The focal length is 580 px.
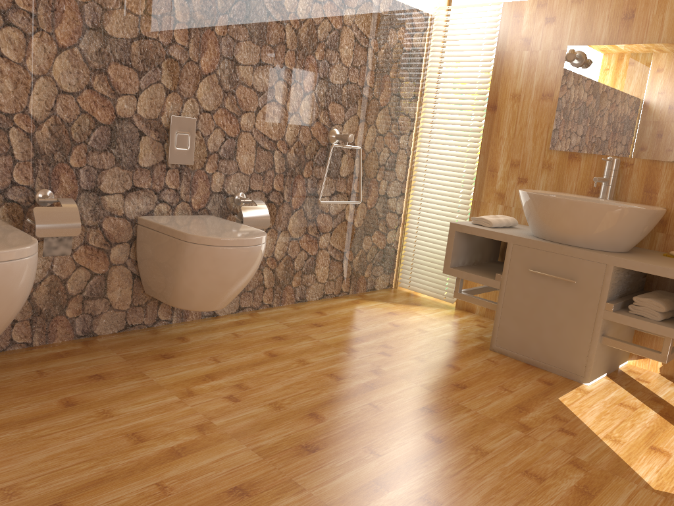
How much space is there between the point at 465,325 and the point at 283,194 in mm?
1217

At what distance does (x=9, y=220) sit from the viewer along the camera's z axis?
6.80ft

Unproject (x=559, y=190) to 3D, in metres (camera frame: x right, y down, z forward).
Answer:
(1.16, -0.33, 3.05)

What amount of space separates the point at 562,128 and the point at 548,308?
39.4 inches

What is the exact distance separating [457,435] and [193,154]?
5.15ft

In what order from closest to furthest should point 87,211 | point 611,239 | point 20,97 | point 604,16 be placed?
1. point 20,97
2. point 87,211
3. point 611,239
4. point 604,16

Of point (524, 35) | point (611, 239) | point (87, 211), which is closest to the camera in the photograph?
point (87, 211)

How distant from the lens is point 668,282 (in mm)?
2720

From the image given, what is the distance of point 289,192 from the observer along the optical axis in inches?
118

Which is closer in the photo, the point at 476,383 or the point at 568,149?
the point at 476,383

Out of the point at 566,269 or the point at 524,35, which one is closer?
the point at 566,269

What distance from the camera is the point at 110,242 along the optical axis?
2360mm

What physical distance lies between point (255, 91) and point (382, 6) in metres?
0.99

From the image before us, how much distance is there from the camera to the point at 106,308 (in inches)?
94.8

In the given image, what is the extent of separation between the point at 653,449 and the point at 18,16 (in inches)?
103

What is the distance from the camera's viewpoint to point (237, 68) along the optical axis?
2.61 metres

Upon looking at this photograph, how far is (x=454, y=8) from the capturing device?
3.58 metres

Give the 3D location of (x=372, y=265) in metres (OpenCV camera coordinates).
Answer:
(0.22, 0.08, 3.60)

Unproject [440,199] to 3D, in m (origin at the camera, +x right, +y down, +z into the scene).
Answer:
(0.63, -0.33, 3.56)

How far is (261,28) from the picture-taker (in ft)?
8.71

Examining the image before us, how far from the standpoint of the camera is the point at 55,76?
2.08 meters

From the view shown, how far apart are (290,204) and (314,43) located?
0.81m
